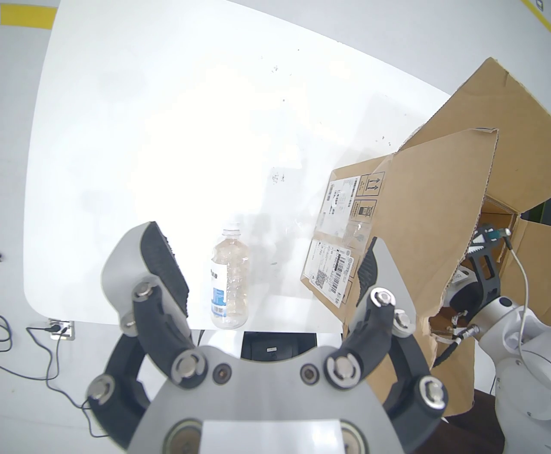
Judging by eye, the spot at pixel (48,271) is 32.4 centimetres from the camera.
The z-distance from the camera to the spot at pixel (327,121) is 39.7 centimetres.
In the depth comparison of the white socket block at pixel (63,332) and the spot at pixel (51,261), the closer one is the spot at pixel (51,261).
Judging by eye, the spot at pixel (89,199) is 32.7 centimetres from the camera.
The distance from the camera to the spot at pixel (342,203) is 33.5 centimetres.
